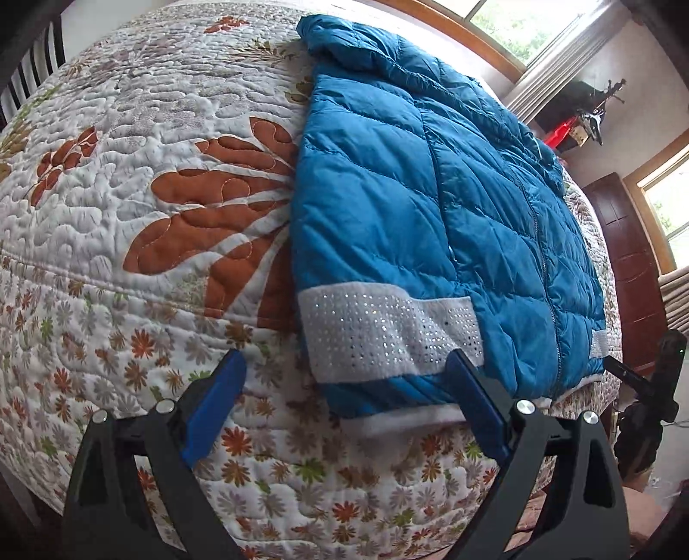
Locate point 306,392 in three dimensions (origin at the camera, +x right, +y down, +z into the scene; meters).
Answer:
(-0.018, 0.050, 0.113)

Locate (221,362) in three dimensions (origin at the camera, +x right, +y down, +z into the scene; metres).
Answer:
(-0.048, 0.030, 0.092)

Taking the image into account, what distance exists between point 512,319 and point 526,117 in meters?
2.379

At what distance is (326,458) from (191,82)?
0.297 m

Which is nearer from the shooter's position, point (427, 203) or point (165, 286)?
point (165, 286)

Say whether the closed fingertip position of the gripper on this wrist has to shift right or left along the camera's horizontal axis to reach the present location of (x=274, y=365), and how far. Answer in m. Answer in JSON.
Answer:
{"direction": "left", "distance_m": 0.032}

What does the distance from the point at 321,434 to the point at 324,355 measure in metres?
0.043

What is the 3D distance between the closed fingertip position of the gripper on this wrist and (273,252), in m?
0.063

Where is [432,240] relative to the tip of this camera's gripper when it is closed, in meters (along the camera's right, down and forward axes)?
(0.050, -0.060, 0.014)

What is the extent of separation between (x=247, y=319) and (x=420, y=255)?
0.094 meters

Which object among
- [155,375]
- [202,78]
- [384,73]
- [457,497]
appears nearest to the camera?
[155,375]

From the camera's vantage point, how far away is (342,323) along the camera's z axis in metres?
0.098

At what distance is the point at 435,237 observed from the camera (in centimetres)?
14.7

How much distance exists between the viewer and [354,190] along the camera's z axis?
0.434 feet

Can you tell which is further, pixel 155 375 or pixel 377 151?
pixel 377 151

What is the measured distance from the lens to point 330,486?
9.8 centimetres

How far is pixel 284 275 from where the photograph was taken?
0.424 feet

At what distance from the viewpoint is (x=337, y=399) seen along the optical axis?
9.7cm

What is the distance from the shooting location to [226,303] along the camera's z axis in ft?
0.374

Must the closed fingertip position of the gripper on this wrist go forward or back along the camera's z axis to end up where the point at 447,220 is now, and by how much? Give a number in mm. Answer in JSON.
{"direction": "forward", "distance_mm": 32}

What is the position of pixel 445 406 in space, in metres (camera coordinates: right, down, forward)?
(0.046, 0.056, 0.107)

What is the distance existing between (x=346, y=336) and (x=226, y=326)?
0.185 feet

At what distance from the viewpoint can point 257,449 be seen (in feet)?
0.313

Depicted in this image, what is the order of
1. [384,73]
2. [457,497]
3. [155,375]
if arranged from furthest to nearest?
[384,73] > [457,497] > [155,375]

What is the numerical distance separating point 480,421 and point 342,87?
0.240m

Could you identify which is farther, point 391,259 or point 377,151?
point 377,151

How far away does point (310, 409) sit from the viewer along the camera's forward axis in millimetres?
111
